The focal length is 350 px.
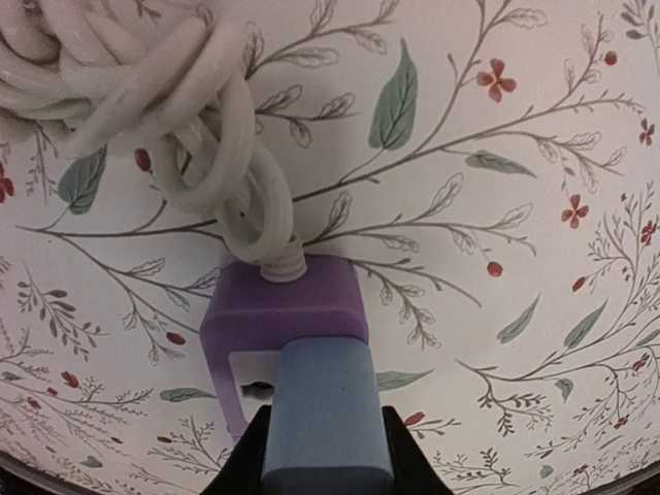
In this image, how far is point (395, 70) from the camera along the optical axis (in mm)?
97

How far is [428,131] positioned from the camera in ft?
0.34

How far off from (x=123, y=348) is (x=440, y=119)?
6.10 inches

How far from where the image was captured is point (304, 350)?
0.299 feet

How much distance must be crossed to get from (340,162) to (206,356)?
0.236ft

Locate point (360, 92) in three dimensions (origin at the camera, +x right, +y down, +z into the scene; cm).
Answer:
(1.0, -4.5, 9.9)

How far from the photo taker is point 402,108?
102 millimetres

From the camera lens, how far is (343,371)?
0.08 m

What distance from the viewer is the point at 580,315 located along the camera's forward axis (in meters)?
0.14

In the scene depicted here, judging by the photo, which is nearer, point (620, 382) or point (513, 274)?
point (513, 274)

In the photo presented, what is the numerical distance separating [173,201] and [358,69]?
67 mm

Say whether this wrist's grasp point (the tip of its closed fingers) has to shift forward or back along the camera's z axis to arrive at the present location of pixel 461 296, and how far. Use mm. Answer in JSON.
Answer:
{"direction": "forward", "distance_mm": 35}

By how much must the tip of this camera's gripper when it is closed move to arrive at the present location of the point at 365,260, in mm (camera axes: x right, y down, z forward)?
(13, -46, 28)

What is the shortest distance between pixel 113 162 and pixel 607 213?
19.4cm

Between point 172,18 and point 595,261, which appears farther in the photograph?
point 595,261

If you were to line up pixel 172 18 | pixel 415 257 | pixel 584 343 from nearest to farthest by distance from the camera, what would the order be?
pixel 172 18, pixel 415 257, pixel 584 343

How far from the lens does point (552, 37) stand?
9.1cm

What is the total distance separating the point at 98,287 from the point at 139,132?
0.238 feet

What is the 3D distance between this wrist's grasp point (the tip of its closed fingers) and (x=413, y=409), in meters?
0.08

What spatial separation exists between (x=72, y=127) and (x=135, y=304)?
0.234 ft

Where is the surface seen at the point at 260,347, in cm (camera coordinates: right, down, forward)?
(-1.9, 3.0, 9.6)

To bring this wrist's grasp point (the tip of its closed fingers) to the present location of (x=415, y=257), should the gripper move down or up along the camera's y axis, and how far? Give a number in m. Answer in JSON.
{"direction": "up", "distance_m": 0.047}

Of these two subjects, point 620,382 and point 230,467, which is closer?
point 230,467

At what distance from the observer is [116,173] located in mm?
105

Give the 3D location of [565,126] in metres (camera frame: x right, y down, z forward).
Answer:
(0.087, -0.042, 0.104)

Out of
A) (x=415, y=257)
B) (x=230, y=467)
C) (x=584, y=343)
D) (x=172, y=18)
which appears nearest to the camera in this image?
(x=230, y=467)

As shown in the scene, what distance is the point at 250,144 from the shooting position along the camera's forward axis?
8.7 cm
